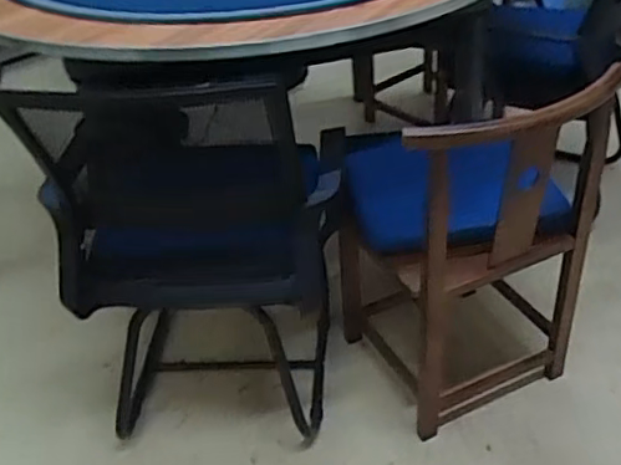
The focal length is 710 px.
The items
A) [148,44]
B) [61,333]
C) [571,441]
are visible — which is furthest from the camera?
[61,333]

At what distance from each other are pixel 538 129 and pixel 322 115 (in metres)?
1.48

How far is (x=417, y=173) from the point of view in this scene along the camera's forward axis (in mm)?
1488

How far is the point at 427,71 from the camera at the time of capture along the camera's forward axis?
7.750 ft

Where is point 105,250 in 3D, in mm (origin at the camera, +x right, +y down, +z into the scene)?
(-363, 32, 1268)

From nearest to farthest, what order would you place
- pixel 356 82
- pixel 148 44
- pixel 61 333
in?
pixel 148 44 → pixel 61 333 → pixel 356 82

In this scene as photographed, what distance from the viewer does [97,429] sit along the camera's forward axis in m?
1.54

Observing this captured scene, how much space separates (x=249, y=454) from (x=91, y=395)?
401 mm

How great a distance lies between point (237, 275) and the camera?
1265 millimetres

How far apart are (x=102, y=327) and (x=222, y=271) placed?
1.930ft

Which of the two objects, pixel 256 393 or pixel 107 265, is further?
pixel 256 393

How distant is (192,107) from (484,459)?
912 millimetres

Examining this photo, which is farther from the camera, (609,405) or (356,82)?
(356,82)

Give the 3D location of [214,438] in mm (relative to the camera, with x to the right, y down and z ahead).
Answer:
(-202, 435, 1510)

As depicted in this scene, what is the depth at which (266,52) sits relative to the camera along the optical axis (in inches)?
49.34

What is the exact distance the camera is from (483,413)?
150.9cm

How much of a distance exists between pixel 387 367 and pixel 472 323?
8.67 inches

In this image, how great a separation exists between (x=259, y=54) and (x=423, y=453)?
33.49 inches

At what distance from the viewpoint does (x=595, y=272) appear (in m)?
1.90

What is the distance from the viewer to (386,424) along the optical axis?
152.6 centimetres

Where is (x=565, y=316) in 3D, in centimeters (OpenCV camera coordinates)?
(53.4, 17.6, 148.5)

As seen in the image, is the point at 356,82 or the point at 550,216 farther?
the point at 356,82

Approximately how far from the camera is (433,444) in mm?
1463
